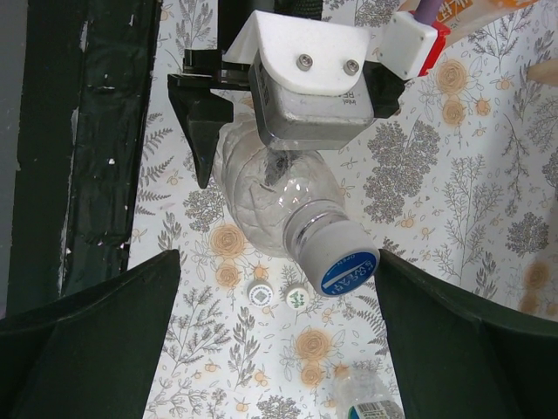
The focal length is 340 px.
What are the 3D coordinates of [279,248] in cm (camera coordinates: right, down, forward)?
(0.0, 1.7, 16.6)

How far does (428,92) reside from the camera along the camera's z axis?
402 mm

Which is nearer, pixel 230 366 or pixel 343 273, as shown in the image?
pixel 343 273

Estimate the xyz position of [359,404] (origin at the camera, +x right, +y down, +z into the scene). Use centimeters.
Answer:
(8.8, 21.0, 37.3)

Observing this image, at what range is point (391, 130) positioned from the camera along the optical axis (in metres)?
0.404

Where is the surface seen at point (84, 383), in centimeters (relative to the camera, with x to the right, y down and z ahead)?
(-4.4, 3.9, 7.7)

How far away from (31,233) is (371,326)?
1.364 feet

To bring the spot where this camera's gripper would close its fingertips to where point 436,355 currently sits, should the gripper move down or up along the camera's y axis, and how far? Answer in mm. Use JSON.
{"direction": "down", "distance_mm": 18}

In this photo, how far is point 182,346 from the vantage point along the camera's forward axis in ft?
1.357

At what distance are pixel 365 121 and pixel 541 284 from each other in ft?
1.564

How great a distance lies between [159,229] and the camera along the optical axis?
0.389 m

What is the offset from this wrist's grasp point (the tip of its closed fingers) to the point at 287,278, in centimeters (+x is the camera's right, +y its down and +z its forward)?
(1.1, 5.9, 26.6)

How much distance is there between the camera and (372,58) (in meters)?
0.388

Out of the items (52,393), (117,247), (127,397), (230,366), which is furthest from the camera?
(230,366)

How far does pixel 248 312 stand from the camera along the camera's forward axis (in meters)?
0.417

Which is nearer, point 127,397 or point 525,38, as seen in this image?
point 127,397

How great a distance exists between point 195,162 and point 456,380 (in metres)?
0.216

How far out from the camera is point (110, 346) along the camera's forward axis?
8.8 cm

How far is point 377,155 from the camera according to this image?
1.333 ft

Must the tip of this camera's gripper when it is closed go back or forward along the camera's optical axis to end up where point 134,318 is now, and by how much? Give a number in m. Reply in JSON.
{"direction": "back", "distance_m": 0.047}

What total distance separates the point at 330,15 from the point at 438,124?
0.588 ft

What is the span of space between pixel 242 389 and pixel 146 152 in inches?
12.28

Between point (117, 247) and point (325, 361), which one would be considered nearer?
point (117, 247)

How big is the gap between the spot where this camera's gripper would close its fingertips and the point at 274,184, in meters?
0.036

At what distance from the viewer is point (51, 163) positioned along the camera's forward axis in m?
0.365

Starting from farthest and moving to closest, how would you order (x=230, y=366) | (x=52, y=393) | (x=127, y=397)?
1. (x=230, y=366)
2. (x=127, y=397)
3. (x=52, y=393)

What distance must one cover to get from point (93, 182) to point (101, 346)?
1.120 feet
